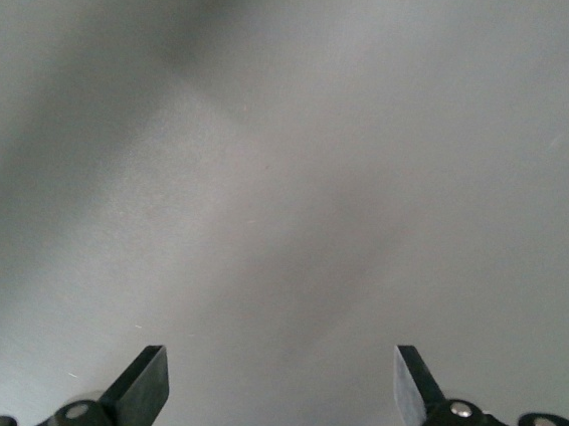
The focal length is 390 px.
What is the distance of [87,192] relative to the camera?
1.374 ft

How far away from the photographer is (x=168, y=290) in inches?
17.95

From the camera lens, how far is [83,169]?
41.0 centimetres

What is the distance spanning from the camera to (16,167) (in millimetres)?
413

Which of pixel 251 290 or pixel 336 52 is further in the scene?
pixel 251 290

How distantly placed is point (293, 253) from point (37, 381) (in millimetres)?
386

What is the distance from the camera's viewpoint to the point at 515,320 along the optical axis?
451 millimetres

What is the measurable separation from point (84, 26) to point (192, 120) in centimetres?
12.4

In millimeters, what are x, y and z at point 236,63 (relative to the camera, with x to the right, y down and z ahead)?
(-44, -139, 368)

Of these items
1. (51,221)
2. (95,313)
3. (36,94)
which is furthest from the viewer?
(95,313)

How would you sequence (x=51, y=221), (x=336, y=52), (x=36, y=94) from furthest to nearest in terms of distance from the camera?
(x=51, y=221) > (x=36, y=94) > (x=336, y=52)

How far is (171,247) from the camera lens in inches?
17.18

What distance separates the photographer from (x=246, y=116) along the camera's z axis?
1.257ft

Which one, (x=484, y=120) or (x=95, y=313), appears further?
(x=95, y=313)

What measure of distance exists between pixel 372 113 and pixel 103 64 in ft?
0.853

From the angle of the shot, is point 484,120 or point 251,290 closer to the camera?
point 484,120

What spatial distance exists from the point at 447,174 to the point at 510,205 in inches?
3.12

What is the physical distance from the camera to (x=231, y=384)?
50.1cm

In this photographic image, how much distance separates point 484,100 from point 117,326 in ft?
1.574

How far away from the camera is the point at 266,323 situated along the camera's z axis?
1.529 ft

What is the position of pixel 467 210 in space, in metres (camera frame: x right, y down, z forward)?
(0.196, -0.003, 0.407)

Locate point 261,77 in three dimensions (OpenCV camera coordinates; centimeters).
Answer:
(-2.1, -12.7, 37.1)

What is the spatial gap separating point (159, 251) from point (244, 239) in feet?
0.322
